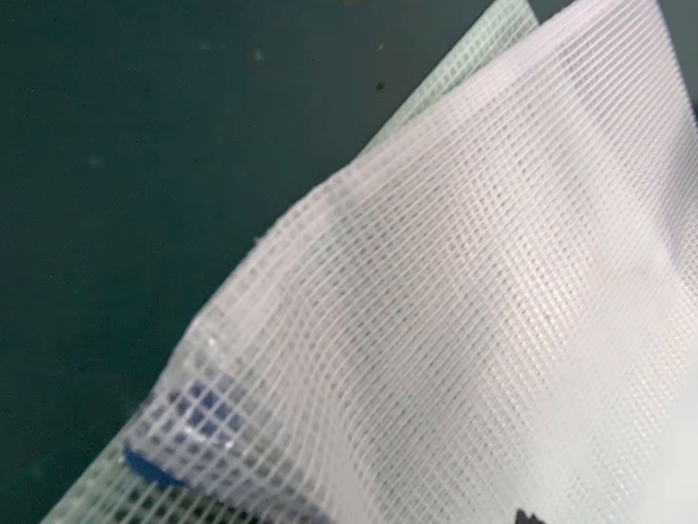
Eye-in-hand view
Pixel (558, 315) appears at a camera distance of 13.0 cm.
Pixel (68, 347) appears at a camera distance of 8.1 cm.
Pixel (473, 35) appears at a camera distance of 12.6 cm.
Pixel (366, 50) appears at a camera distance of 11.1 cm.
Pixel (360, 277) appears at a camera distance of 10.5 cm.
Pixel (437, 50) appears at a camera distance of 12.0 cm.
